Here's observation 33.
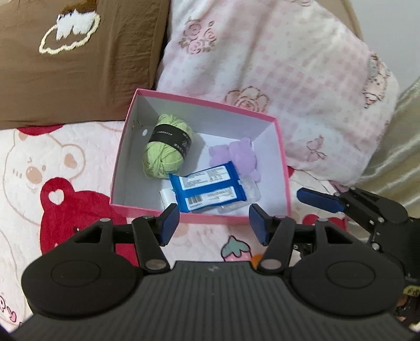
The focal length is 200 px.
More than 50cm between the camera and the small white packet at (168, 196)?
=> No.
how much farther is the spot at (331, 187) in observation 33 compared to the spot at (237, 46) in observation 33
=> 18.6cm.
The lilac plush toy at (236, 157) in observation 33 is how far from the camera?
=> 39.7cm.
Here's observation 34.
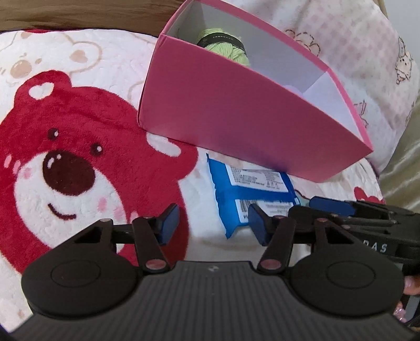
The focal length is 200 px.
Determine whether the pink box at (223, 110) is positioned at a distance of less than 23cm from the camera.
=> Yes.
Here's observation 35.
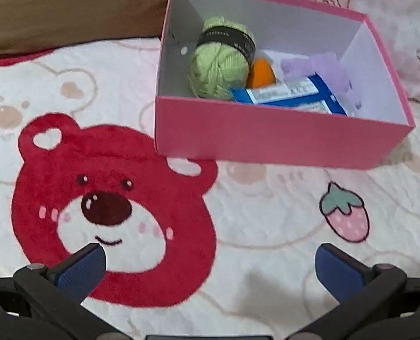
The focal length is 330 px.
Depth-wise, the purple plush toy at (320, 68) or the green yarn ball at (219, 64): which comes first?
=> The green yarn ball.
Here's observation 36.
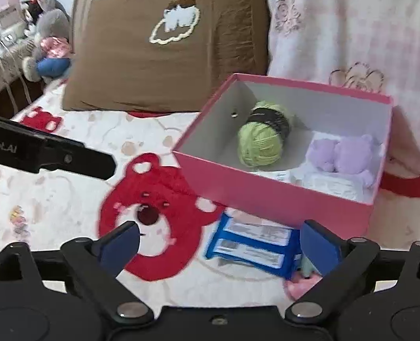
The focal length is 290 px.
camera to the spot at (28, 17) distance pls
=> 122.1cm.
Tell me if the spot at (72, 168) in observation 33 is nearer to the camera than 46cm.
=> Yes.
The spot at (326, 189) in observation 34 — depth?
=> 27.8cm.
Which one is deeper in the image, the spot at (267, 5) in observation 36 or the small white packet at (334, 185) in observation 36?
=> The spot at (267, 5) in observation 36.
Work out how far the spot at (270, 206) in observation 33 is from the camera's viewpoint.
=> 36.2cm.
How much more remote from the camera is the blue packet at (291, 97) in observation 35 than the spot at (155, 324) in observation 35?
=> 9.9cm.
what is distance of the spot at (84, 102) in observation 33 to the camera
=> 31.0cm.
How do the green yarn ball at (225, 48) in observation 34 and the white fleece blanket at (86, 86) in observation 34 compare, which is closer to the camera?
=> The white fleece blanket.
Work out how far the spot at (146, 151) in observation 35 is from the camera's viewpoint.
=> 36.8cm.
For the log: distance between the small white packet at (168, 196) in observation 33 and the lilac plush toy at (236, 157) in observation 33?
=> 15.7cm.
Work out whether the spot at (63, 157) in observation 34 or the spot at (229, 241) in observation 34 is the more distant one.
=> The spot at (229, 241) in observation 34.
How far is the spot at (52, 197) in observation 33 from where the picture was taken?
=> 27.2cm.
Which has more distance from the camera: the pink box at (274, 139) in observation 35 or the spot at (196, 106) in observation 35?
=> The pink box at (274, 139) in observation 35.
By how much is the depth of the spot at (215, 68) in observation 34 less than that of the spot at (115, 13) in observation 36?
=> 59.4cm.
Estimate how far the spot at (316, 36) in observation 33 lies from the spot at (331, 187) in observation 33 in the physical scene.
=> 40.3cm.
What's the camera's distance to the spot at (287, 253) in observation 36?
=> 37.2cm.
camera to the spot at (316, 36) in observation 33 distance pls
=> 27.5cm.
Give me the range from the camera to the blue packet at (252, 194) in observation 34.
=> 18.3cm.
